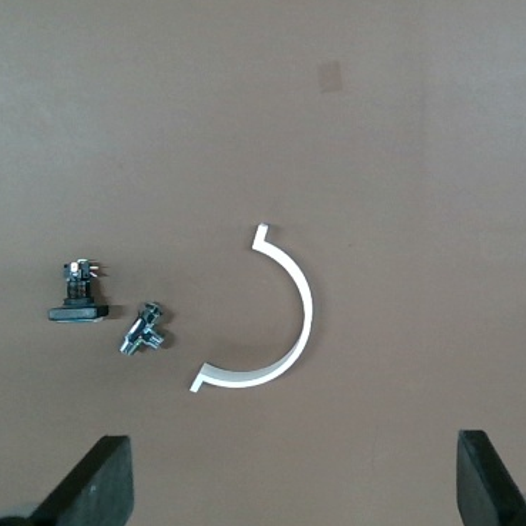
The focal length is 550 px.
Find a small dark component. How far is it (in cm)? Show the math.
Location: (79, 308)
Edge pixels: (78, 260), (78, 321)
Apparent size = 321 − 260 = 61 px
Physical size ≈ 6.4 cm
Depth = focal length × physical size ÷ apparent size = 550 × 6.4 ÷ 61 = 57.7 cm
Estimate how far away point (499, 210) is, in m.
0.580
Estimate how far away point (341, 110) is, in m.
0.567
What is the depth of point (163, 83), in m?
0.563
